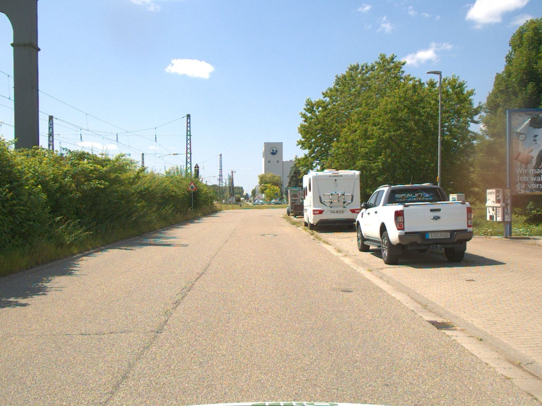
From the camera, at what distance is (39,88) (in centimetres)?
1977

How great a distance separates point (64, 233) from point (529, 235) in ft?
48.1

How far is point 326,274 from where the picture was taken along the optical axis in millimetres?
11415

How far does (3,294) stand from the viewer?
857 cm

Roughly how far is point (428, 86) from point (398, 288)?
28672mm

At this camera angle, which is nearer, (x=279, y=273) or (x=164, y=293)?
(x=164, y=293)

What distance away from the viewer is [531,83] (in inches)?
996

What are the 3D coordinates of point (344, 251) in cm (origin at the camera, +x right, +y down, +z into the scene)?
(217, 137, 1615)

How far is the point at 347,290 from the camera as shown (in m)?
9.52

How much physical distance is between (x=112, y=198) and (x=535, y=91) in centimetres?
1982

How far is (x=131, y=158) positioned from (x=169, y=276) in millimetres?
13639

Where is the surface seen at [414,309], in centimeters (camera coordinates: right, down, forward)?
(205, 145, 784)

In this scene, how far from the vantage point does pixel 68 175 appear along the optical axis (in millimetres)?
16759

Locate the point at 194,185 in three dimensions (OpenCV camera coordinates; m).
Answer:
(-6.33, -1.38, 45.16)

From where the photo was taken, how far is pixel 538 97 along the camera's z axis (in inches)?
1034

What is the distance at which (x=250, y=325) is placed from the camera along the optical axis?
6.82m

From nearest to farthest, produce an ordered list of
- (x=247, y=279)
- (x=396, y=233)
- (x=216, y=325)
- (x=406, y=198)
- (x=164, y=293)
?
(x=216, y=325)
(x=164, y=293)
(x=247, y=279)
(x=396, y=233)
(x=406, y=198)

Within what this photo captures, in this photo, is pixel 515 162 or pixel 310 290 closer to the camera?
pixel 310 290

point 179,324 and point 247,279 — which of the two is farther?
point 247,279

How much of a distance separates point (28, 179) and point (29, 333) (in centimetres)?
725

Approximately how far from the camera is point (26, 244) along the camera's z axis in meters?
11.9

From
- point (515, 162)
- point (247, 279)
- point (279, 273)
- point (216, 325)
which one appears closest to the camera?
point (216, 325)

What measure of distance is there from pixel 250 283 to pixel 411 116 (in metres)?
23.1
